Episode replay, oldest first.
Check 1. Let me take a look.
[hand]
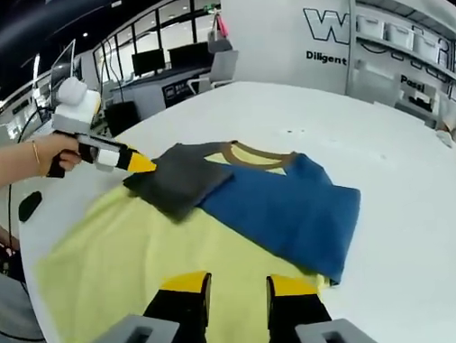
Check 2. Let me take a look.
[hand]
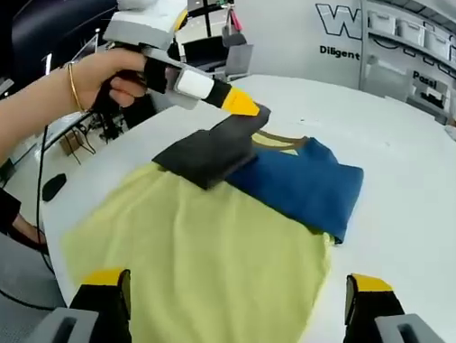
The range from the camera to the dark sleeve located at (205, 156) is 32.8 centimetres.
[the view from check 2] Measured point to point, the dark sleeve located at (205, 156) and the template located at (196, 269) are 19.6 centimetres apart.
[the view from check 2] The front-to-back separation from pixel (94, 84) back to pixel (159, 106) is 210.0 centimetres.
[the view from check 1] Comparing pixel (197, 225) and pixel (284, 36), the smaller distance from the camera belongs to pixel (197, 225).
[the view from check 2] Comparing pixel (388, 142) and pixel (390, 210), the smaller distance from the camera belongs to pixel (390, 210).
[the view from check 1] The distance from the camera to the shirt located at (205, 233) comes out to 21.1 centimetres.
